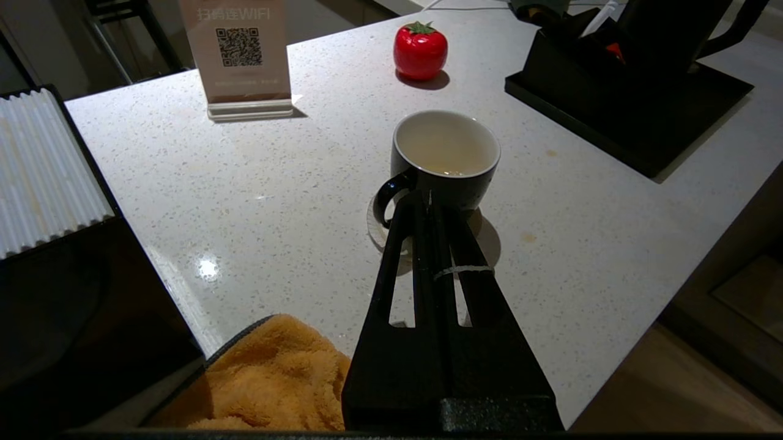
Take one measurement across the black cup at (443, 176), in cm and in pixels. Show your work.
True size ≈ 8.3 cm
Opposite edges: (391, 161), (486, 189)
Apparent size = sqrt((486 - 391)^2 + (189 - 161)^2) = 99 px
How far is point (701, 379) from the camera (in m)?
1.199
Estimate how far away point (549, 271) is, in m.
0.380
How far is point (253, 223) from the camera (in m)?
0.383
